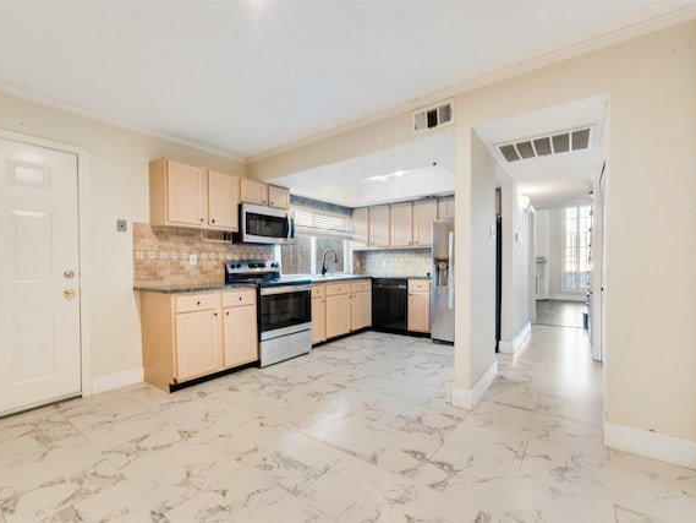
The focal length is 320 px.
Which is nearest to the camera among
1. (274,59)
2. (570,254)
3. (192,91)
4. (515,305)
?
(274,59)

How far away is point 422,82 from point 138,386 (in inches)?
144

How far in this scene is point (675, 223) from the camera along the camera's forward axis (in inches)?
69.1

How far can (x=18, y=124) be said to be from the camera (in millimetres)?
2591

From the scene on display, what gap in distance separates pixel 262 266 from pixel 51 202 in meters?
2.08

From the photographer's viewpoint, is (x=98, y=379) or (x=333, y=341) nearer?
(x=98, y=379)

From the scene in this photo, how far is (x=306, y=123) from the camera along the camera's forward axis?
3.12 metres

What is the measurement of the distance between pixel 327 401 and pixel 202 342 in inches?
52.3

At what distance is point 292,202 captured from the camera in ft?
16.3

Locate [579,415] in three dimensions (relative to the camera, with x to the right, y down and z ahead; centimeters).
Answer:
(172, 114, 234)

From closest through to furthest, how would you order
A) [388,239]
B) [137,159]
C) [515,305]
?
1. [137,159]
2. [515,305]
3. [388,239]

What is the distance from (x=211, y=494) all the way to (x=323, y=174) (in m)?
3.03

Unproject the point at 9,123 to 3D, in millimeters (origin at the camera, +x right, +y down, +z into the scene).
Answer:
(-2601, -1063, 2545)

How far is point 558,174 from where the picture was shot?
3.64 metres

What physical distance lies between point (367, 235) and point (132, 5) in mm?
4359

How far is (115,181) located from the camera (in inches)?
122

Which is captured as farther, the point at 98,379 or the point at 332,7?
the point at 98,379

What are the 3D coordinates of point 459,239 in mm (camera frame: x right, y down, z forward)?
(890, -175, 2534)

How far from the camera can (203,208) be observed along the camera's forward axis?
11.3 feet

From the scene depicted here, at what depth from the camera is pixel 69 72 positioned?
232 centimetres

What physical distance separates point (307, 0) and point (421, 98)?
4.17 ft

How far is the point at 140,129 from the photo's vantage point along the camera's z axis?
3224 millimetres

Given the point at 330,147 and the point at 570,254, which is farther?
the point at 570,254
